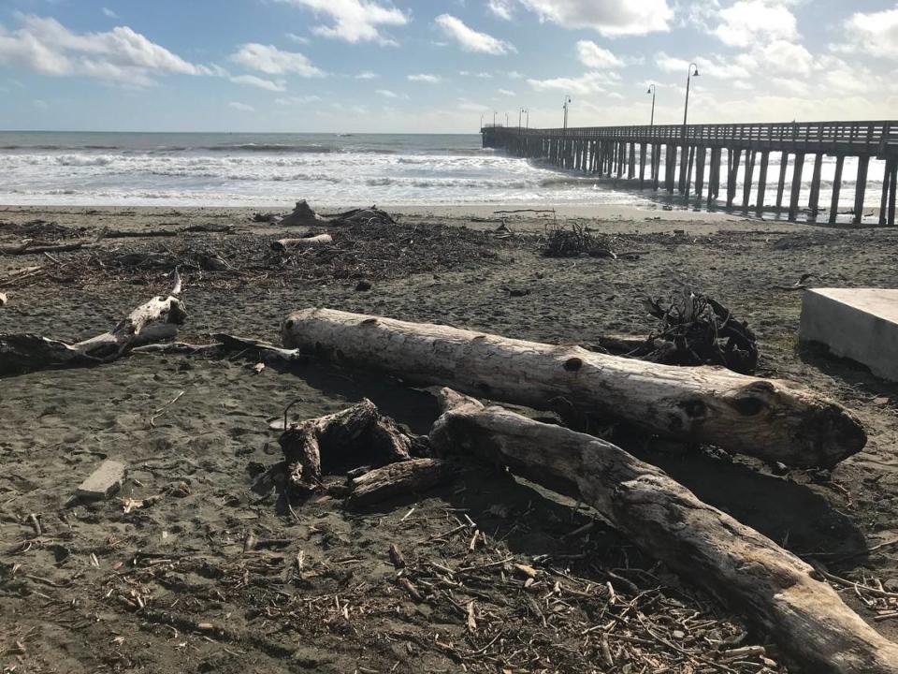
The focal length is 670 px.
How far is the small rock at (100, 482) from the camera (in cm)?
381.8
